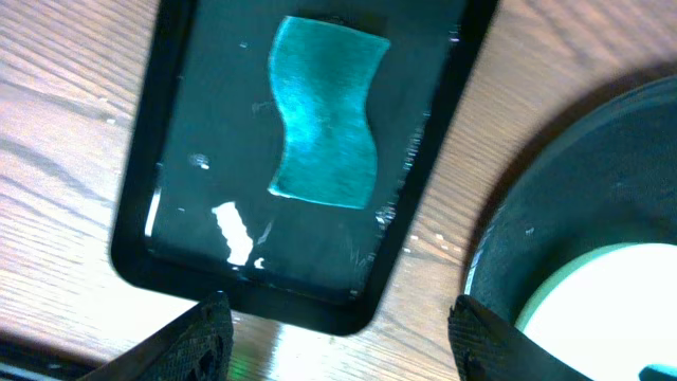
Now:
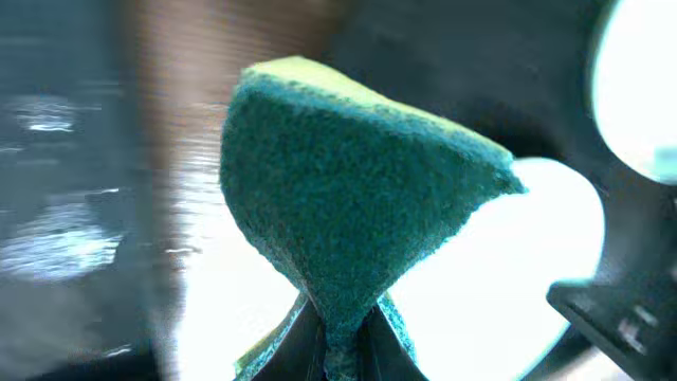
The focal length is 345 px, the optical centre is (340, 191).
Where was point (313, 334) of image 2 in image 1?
on the gripper
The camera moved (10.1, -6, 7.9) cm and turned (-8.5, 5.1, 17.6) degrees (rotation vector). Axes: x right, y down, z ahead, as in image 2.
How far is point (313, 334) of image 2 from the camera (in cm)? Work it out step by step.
In image 1: it moves with the camera, so can't triangulate
Estimated depth: about 6.9 cm
